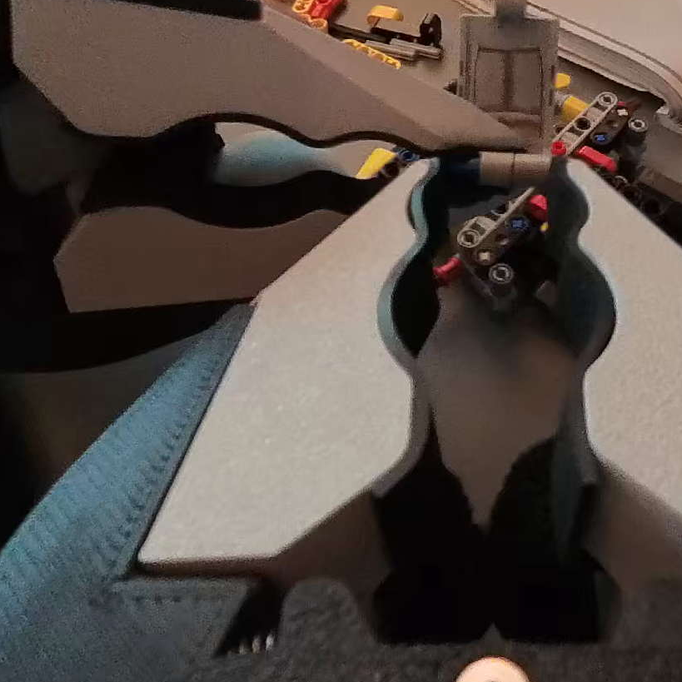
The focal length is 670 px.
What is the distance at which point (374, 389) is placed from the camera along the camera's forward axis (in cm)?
8.5

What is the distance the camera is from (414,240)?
107mm

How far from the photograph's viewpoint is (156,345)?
16.2 centimetres

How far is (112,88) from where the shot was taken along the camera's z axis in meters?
0.132

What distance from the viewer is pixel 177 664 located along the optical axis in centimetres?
6.5

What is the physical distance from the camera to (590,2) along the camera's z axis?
0.269 metres

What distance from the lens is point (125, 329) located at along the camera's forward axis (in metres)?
0.160

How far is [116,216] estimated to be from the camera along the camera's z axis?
5.70 inches

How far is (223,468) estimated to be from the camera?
0.080m

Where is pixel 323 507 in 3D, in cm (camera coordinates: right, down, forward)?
(-0.1, 1.6, 7.3)
